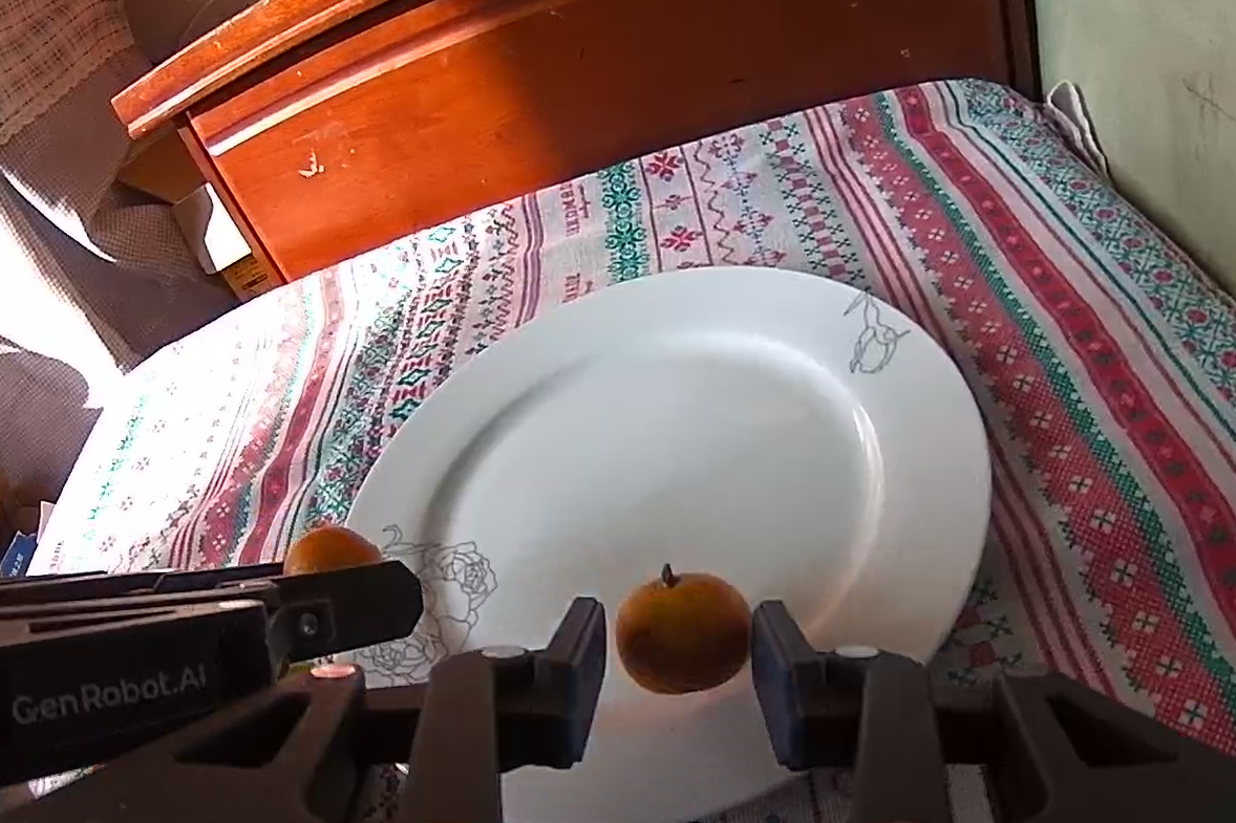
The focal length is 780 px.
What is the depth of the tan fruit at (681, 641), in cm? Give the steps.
Physical size ≈ 2.3 cm
Edges: (680, 693), (684, 573)
Size in the image = √((684 − 680)² + (693 − 573)²) = 120 px
Depth = focal length × physical size ÷ size in the image = 780 × 2.3 ÷ 120 = 14.9 cm
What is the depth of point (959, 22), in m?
0.329
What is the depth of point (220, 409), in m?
0.368
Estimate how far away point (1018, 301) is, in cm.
24.7
